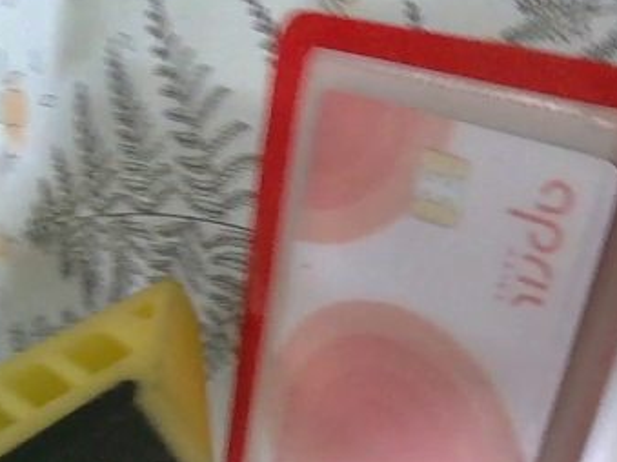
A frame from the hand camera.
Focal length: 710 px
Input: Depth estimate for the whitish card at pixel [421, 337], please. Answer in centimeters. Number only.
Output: 11.6
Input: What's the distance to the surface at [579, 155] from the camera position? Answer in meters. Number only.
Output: 0.096
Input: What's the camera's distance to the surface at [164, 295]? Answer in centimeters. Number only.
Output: 14.3
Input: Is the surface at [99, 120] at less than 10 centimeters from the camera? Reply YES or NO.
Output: NO
